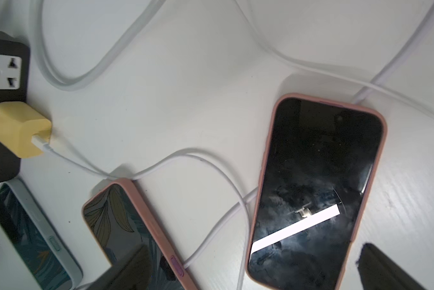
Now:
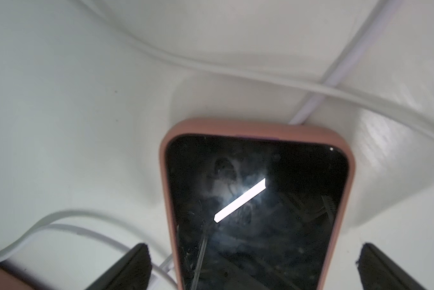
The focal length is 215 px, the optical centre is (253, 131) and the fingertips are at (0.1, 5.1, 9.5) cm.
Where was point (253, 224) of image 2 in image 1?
[317, 163]
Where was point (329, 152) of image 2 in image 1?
[372, 119]
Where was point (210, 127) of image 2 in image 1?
[305, 96]
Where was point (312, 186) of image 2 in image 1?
[359, 140]
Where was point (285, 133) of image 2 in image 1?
[348, 105]
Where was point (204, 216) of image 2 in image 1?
[287, 154]
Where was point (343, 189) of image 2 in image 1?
[379, 145]
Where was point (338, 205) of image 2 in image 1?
[375, 156]
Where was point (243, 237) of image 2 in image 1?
[309, 172]
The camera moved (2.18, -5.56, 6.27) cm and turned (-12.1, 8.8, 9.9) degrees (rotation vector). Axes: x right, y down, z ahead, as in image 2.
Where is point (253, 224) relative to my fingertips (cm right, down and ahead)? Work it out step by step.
Same point in image 1: (317, 163)
Lens distortion: small
Without the rotation = (317, 163) rotated by (12.1, -8.8, -9.9) degrees = (283, 109)
Disparity in y = 109 − 224 = -115 px
Pixels from centre = 109 − 131 = -22 px
Depth = (focal length × move down − pixels from centre × move ahead) ÷ disparity = (215 × (-5.56) − (-22) × 6.27) ÷ (-115) = (-1195.4 − (-137.94)) ÷ (-115) = -1057.46 ÷ (-115) = 9.2 cm
Right of the camera ≈ 0.0 cm
Down from the camera ≈ 3.7 cm
From the fingertips = (right, down, depth) − fingertips = (0.0, 3.7, 9.2) − (0.1, 5.1, 9.5) = (-0.1, -1.4, -0.3) cm
Between the fingers? maybe
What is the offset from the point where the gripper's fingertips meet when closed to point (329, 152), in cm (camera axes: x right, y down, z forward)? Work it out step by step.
Same point in image 1: (372, 119)
Lens distortion: small
Without the rotation = (372, 119) rotated by (12.1, -8.8, -9.9) degrees = (329, 57)
Disparity in y = 57 − 152 = -95 px
Pixels from centre = 57 − 131 = -74 px
Depth = (focal length × move down − pixels from centre × move ahead) ÷ disparity = (215 × (-5.56) − (-74) × 6.27) ÷ (-95) = (-1195.4 − (-463.98)) ÷ (-95) = -731.42 ÷ (-95) = 7.7 cm
Right of the camera = (x − centre x) × depth ÷ focal length = (329 − 253) × 7.7 ÷ 215 = 2.7 cm
Down from the camera = (y − centre y) × depth ÷ focal length = (152 − 131) × 7.7 ÷ 215 = 0.8 cm
From the fingertips = (right, down, depth) − fingertips = (2.7, 0.8, 7.7) − (0.1, 5.1, 9.5) = (2.6, -4.3, -1.8) cm
Between the fingers? no
